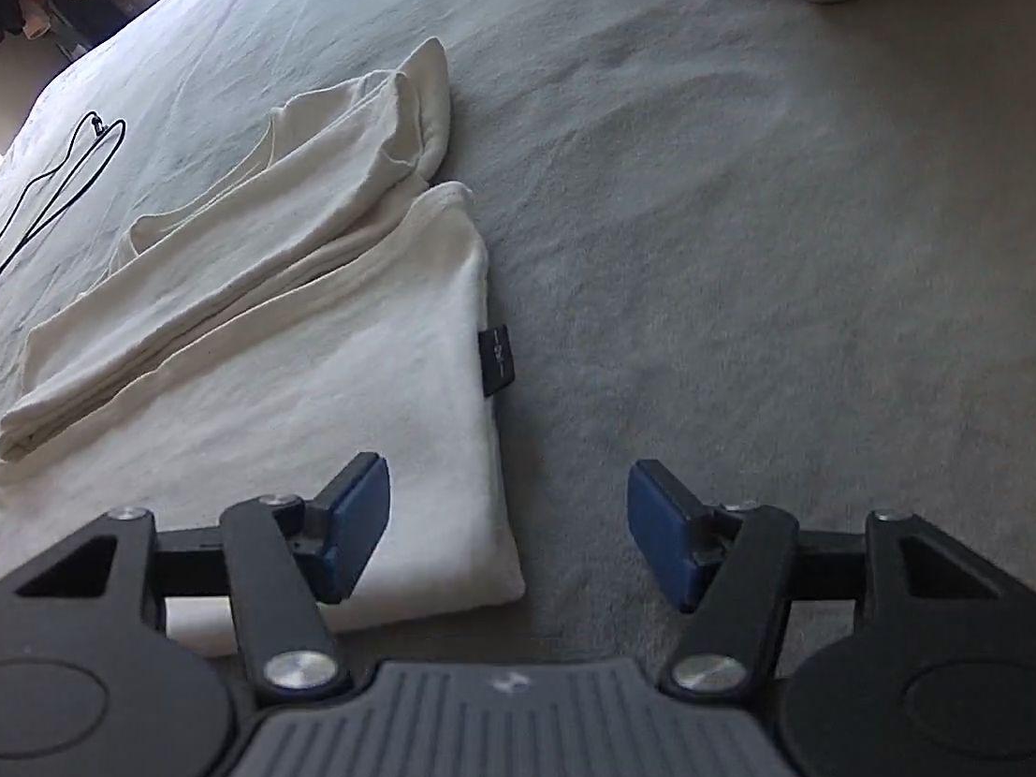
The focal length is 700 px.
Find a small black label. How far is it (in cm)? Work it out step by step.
Location: (498, 372)
Endpoints: (494, 327), (499, 391)
Span in the image = √((499 − 494)² + (391 − 327)²) = 64 px
Real span ≈ 1.9 cm
Depth = focal length × real span / span in the image = 700 × 1.9 / 64 = 20.8 cm
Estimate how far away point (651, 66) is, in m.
0.27
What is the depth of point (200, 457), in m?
0.26
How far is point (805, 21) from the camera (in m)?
0.24
